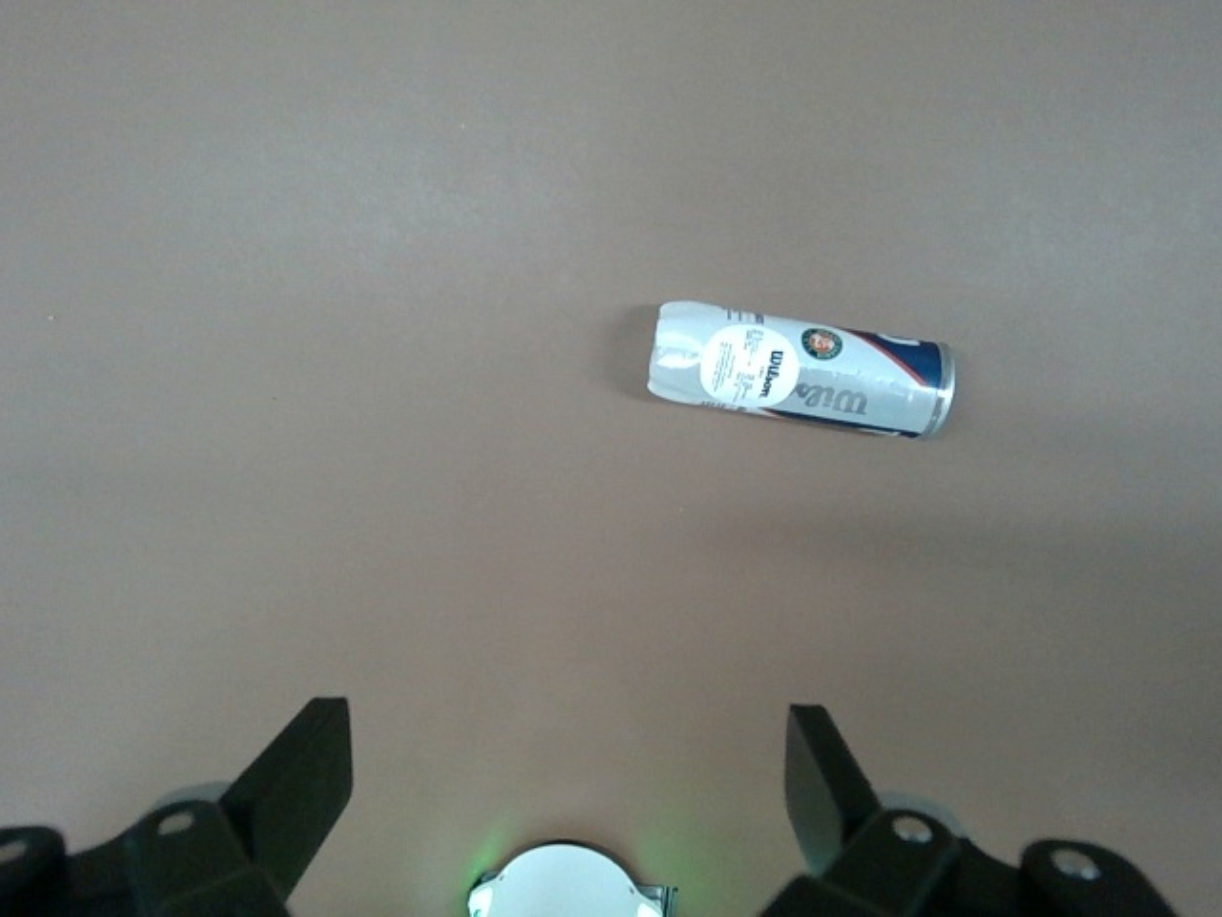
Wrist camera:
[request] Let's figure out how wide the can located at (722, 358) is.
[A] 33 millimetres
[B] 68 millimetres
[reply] B
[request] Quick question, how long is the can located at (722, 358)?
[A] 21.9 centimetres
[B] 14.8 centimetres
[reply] A
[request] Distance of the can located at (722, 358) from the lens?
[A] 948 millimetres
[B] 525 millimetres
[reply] B
